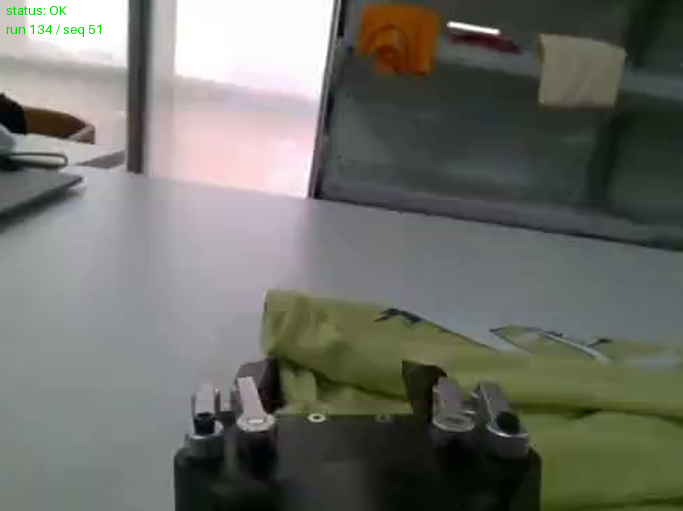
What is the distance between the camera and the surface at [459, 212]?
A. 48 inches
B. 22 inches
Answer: A.
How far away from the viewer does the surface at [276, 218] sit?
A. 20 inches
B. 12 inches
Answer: A.
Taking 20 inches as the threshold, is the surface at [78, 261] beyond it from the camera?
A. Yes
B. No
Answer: B.
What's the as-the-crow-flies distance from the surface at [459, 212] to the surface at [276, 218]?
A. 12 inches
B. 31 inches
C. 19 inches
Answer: B.
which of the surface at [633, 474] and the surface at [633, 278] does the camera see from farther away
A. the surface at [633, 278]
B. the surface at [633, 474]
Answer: A.
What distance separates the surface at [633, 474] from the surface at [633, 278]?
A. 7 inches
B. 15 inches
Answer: B.
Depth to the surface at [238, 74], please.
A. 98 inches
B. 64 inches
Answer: B.
